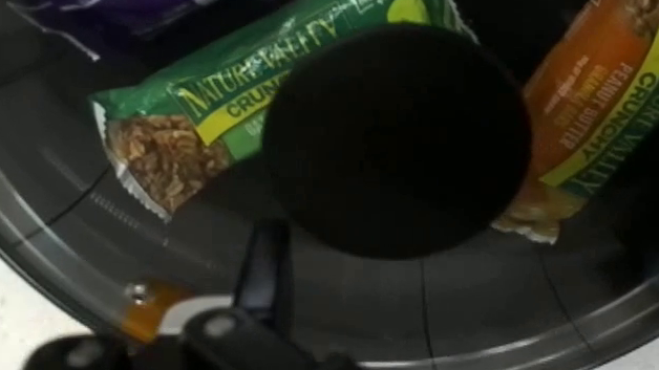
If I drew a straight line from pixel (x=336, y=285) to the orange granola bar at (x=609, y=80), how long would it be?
Close to 13.2cm.
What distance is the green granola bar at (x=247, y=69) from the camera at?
It's 24.9cm away.
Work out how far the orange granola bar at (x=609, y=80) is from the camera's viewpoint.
The depth is 24.6cm.
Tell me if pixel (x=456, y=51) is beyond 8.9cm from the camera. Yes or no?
yes
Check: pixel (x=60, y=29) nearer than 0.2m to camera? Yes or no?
no
